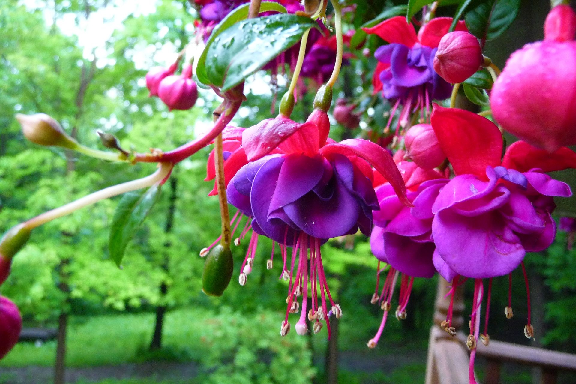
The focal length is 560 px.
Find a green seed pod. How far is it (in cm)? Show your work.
Position in the image: (217, 271)
Edges: (211, 295), (223, 247)
Apparent size = √((223 − 211)² + (295 − 247)²) = 49 px
True size ≈ 1.7 cm
Distance from the camera = focal length × true size ÷ apparent size = 560 × 1.7 ÷ 49 = 19.4 cm
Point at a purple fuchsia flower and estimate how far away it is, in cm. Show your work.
Position in the image: (308, 200)
Edges: (304, 331), (311, 115)
Apparent size = √((311 − 304)² + (331 − 115)²) = 216 px
True size ≈ 7.4 cm
Distance from the camera = focal length × true size ÷ apparent size = 560 × 7.4 ÷ 216 = 19.2 cm
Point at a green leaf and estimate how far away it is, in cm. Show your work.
Position in the image: (251, 47)
Edges: (206, 72), (307, 17)
Apparent size = √((307 − 206)² + (72 − 17)²) = 115 px
True size ≈ 3.3 cm
Distance from the camera = focal length × true size ÷ apparent size = 560 × 3.3 ÷ 115 = 16.1 cm
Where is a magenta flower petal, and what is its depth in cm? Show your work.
Position in the image: (477, 244)
Edges: (432, 228), (522, 259)
Apparent size = √((522 − 432)² + (259 − 228)²) = 95 px
True size ≈ 3.2 cm
Distance from the camera = focal length × true size ÷ apparent size = 560 × 3.2 ÷ 95 = 18.9 cm
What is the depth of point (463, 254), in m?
0.182
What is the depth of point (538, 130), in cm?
13.8
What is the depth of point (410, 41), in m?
0.280
